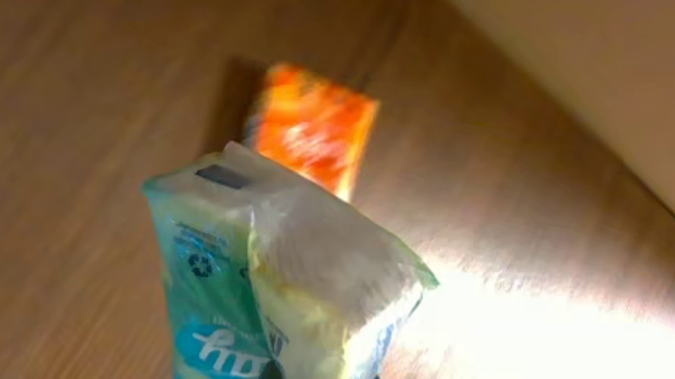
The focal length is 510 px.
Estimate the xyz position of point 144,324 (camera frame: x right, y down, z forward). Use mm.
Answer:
(-91, 64, 235)

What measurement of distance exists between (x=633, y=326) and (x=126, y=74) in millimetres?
384

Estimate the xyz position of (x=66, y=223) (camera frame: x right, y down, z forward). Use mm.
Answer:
(-121, 15, 222)

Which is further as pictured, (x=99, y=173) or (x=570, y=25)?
(x=570, y=25)

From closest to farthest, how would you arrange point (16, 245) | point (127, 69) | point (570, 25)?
point (16, 245)
point (127, 69)
point (570, 25)

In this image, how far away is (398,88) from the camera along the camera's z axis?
297 mm

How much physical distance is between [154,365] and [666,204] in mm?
382

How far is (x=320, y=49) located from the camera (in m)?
0.28

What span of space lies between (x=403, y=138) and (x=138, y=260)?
0.521ft

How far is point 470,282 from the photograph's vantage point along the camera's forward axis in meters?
0.32

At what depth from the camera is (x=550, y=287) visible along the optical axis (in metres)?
0.35

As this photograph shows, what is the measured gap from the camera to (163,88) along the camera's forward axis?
0.24 meters

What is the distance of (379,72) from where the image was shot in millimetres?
292

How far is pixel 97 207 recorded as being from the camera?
0.23m

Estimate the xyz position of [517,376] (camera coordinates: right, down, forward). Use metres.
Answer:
(0.118, 0.123, 0.333)

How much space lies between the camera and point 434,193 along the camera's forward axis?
1.005ft

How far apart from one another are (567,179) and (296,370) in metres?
0.32

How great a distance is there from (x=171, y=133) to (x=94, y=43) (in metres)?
0.05

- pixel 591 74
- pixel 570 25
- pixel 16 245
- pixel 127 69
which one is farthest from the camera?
pixel 591 74

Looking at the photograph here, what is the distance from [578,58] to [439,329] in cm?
18.4

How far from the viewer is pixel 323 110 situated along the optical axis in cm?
24.9

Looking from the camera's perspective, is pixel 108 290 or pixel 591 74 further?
pixel 591 74

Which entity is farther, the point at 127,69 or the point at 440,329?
the point at 440,329
